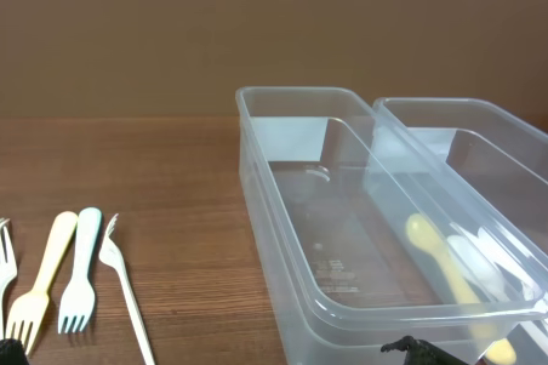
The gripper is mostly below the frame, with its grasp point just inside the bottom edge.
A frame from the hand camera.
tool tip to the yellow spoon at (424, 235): 294 mm
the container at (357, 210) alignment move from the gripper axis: Right by 150 mm and down by 104 mm
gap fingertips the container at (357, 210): 360 mm
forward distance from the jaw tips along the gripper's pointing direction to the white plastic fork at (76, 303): 169 mm
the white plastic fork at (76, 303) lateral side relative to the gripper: Left
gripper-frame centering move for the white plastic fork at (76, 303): Left by 106 mm and down by 117 mm
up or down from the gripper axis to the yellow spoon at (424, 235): Down
